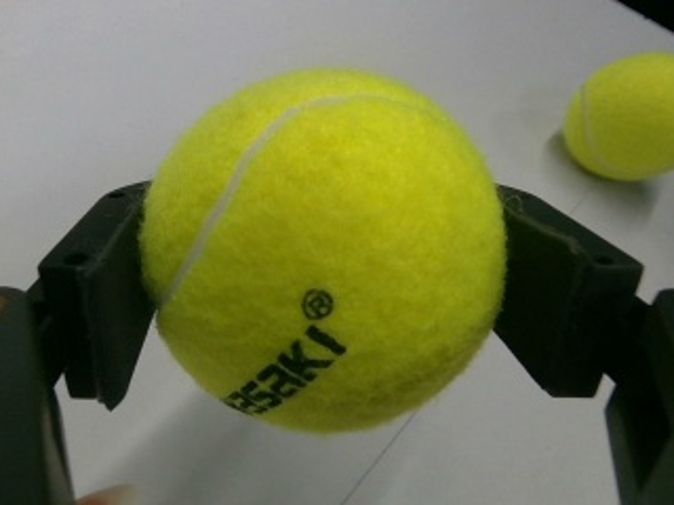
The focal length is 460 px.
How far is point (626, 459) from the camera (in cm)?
7.0
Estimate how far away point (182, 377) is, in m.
0.161
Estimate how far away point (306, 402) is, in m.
0.080
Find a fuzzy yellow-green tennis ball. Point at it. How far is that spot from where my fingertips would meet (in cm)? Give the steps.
Where the fingertips would meet: pixel (304, 232), depth ~ 10.8 cm
Fuzzy yellow-green tennis ball: pixel (645, 106), depth ~ 22.5 cm
Ahead = object depth - fingertip depth = 22.5 - 10.8 = 11.7 cm
Right of the fingertips ~ 17.4 cm
Down from the fingertips ~ -6.8 cm
Straight-line distance = sqrt(ahead**2 + right**2 + down**2) = sqrt(11.7**2 + 17.4**2 + (-6.8)**2) = 22.0 cm
